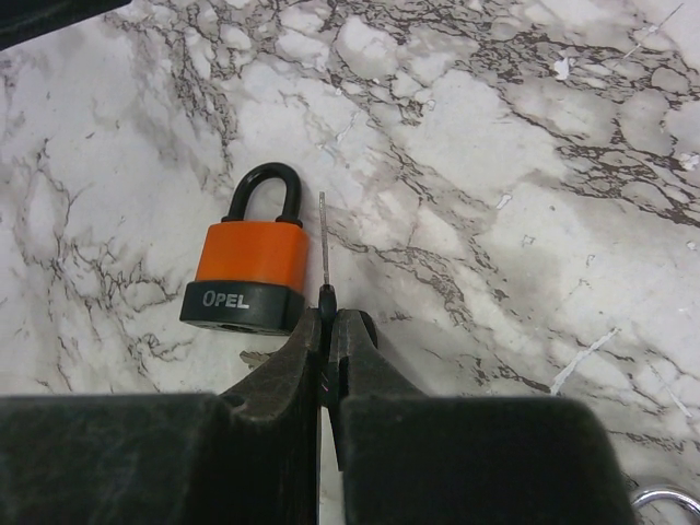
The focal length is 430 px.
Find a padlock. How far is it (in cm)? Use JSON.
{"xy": [246, 289], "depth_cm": 15.6}
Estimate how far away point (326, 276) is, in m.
0.171
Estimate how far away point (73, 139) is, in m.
0.245
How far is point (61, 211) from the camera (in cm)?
23.3
